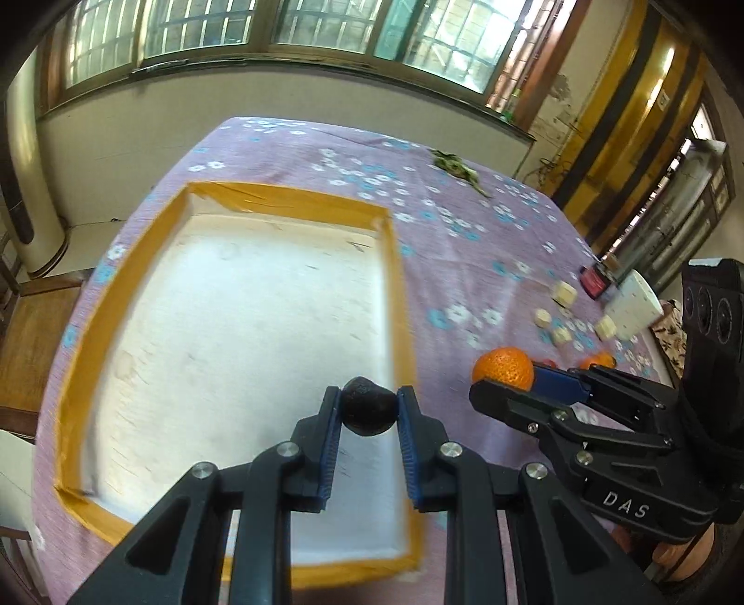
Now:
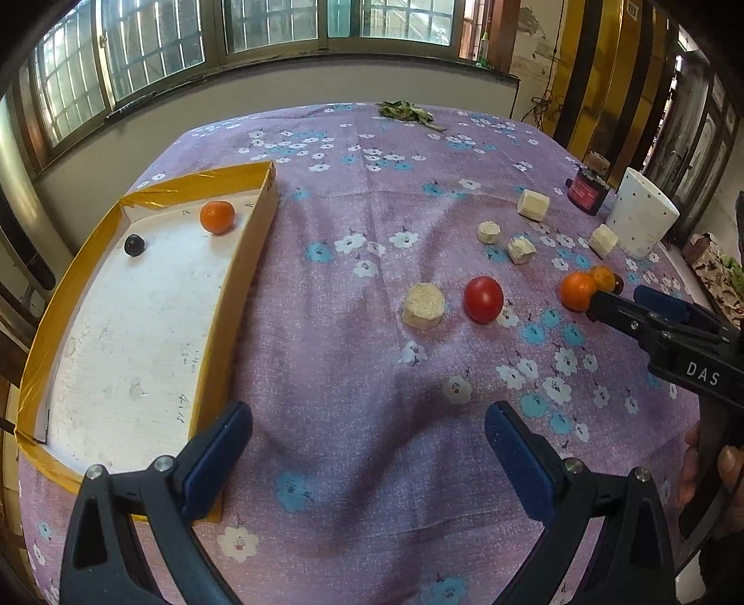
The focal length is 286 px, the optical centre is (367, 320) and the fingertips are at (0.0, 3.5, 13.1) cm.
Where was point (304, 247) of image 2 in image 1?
[426, 311]
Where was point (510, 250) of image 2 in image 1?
[555, 335]
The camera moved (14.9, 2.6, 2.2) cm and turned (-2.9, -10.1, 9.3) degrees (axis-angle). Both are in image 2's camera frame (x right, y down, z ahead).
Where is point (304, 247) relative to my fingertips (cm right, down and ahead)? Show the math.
Same point in image 1: (426, 311)
Lens distortion: small
With the camera's turn undone = (426, 311) rotated by (2.9, 10.1, -9.3) degrees = (478, 281)
Parallax in x = 478 - 304 = 174 px
Pixels from centre = 478 - 367 = 111 px
Depth = (focal length × move right - pixels from centre × move ahead) / parallax = (286 × 14.9 - 111 × 2.2) / 174 = (4261.4 - 244.2) / 174 = 4017.2 / 174 = 23.1 cm
Right of the camera ≈ -5.3 cm
Down from the camera ≈ -6.1 cm
From the fingertips = (right, down, depth) - fingertips = (-5.3, -6.1, 23.1) - (0.0, 3.5, 13.1) = (-5.3, -9.6, 10.0) cm
Would the fingertips close on that exact spot? no
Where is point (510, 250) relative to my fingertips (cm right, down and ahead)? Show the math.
Same point in image 1: (555, 335)
Lens distortion: too large to triangulate
Depth ≈ 22.7 cm
Right of the camera ≈ 12.8 cm
Down from the camera ≈ -6.3 cm
From the fingertips = (right, down, depth) - fingertips = (12.8, -6.3, 22.7) - (0.0, 3.5, 13.1) = (12.8, -9.8, 9.6) cm
Would the fingertips close on that exact spot? no
